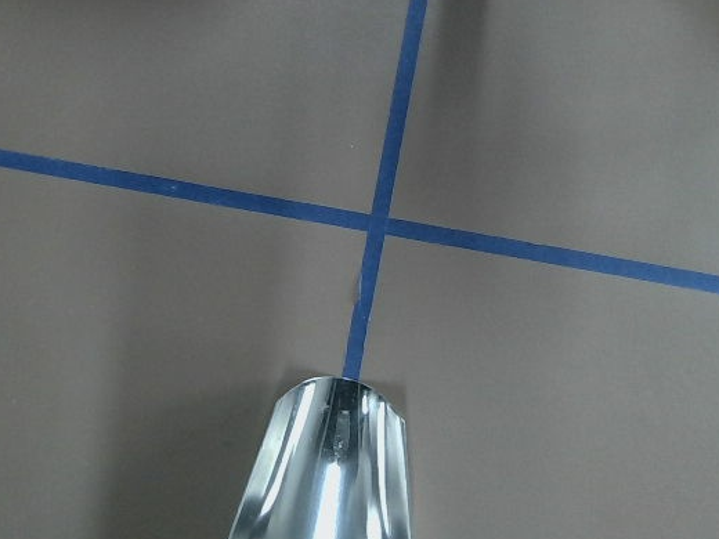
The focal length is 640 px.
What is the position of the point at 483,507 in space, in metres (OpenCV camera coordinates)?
(0.070, 0.135, 0.363)

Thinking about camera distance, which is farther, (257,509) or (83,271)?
(83,271)

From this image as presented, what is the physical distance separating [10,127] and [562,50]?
31.7 centimetres

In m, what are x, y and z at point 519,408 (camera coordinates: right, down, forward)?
(0.090, 0.079, 0.364)

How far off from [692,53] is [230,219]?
0.28 m

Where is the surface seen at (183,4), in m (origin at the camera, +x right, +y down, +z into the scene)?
(-0.100, -0.151, 0.362)

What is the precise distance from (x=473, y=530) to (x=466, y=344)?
0.344 feet

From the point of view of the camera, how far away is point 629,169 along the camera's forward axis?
1.198ft

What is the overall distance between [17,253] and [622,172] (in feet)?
1.14

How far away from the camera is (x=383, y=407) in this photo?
351 mm

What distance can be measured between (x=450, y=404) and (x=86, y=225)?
230 millimetres

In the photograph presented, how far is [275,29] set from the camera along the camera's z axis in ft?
1.19

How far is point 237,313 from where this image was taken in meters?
0.36

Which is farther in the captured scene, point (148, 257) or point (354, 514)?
point (148, 257)

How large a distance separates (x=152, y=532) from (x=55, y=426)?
0.08 metres

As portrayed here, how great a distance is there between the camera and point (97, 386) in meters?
0.36

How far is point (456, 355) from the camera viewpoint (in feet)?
1.19

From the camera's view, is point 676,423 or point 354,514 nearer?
point 354,514

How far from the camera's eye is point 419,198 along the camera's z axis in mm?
363

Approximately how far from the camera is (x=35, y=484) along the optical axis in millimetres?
360

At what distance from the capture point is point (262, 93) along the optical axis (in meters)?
0.36
